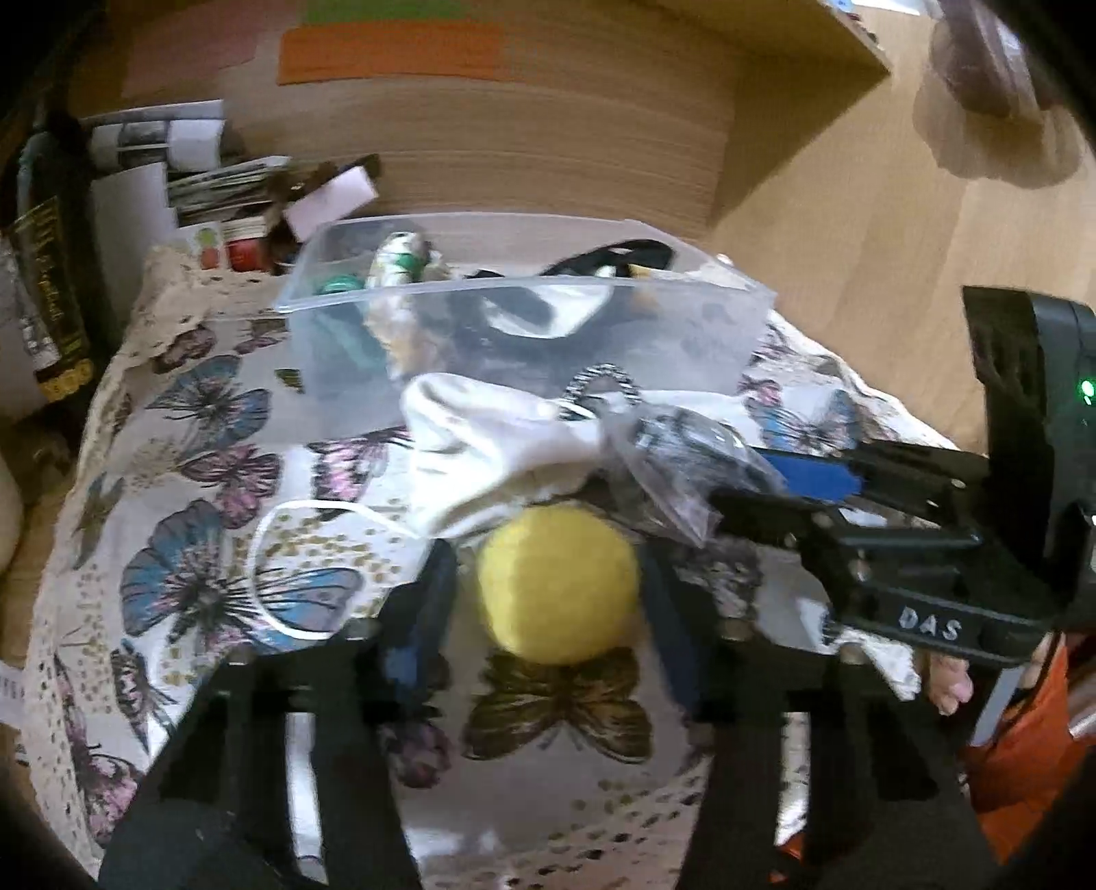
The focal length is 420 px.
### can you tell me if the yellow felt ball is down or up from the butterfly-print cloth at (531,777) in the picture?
up

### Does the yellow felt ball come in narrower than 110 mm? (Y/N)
Y

